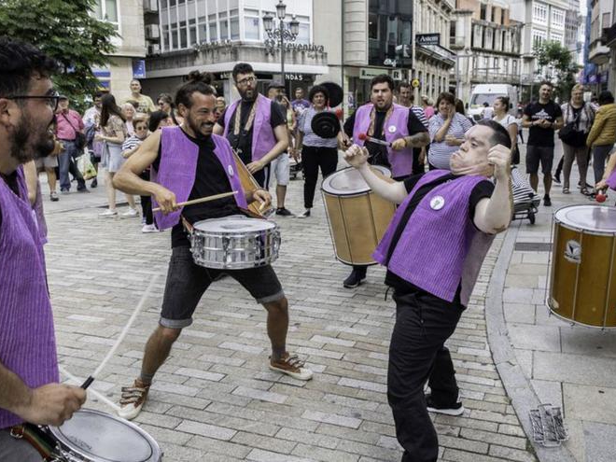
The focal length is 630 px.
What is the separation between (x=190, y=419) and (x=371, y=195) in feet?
8.72

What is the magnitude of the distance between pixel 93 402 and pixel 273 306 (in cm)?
132

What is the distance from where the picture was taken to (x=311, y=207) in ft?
33.2

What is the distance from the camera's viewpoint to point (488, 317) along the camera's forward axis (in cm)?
535

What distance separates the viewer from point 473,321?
5.36 meters

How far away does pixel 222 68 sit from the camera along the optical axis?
38.1m

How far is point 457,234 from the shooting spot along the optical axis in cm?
288

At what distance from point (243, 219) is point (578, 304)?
2.41 m

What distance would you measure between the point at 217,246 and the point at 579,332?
3.11m

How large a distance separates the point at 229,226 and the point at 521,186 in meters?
6.48

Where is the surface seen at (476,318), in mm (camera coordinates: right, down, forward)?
(1448, 754, 5422)

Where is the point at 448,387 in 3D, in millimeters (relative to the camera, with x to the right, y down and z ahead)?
(819, 914, 3675)

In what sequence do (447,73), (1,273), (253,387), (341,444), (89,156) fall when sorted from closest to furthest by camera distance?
(1,273) → (341,444) → (253,387) → (89,156) → (447,73)

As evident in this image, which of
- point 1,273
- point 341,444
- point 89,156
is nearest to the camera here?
point 1,273

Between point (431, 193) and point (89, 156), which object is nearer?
point (431, 193)

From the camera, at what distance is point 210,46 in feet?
127

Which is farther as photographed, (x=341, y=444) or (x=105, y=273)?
(x=105, y=273)

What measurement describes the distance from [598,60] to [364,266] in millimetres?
58246

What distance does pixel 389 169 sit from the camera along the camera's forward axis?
648 centimetres

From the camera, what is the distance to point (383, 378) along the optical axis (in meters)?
4.25

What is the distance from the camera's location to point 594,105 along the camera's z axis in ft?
38.4

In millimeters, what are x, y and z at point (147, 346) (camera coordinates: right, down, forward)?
(-975, 701, 3792)

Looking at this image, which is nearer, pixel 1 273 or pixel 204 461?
pixel 1 273
